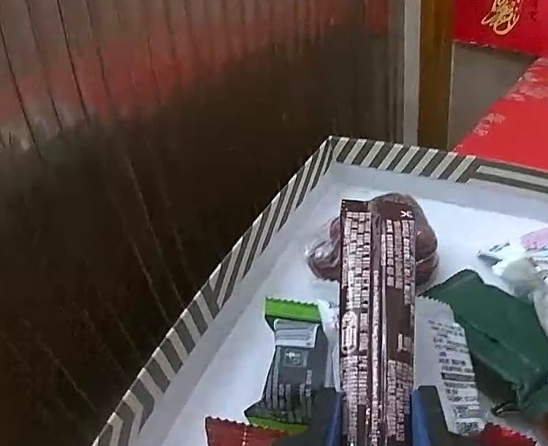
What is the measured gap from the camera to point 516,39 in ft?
1.934

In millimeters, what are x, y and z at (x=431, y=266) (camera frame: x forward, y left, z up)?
(212, -78, -21)

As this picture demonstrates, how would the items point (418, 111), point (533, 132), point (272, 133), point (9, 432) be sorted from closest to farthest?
point (9, 432)
point (533, 132)
point (272, 133)
point (418, 111)

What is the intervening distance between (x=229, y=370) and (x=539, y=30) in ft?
2.167

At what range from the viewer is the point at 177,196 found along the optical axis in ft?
1.275

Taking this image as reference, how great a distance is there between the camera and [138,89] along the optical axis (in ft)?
1.070

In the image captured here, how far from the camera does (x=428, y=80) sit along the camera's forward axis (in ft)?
2.243

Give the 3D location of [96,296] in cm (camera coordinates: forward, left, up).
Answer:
(33.7, 14.4, -5.3)

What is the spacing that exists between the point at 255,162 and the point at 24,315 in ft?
0.894

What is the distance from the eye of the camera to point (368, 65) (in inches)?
23.66

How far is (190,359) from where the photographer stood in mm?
188

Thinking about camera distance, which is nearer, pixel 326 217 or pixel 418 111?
pixel 326 217

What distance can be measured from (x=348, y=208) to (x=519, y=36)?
623 millimetres

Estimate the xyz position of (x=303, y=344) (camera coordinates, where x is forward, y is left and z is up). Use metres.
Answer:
(0.163, -0.010, -0.045)

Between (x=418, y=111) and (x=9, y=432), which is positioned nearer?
(x=9, y=432)

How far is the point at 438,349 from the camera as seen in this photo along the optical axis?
0.458 ft

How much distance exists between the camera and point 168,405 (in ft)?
0.576

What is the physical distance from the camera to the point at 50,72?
0.261 metres

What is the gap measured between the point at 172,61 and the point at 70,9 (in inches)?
4.12

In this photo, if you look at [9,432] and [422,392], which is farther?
[9,432]

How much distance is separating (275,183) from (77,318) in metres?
0.264

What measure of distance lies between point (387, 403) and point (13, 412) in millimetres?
301

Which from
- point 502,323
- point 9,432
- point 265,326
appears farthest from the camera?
point 9,432
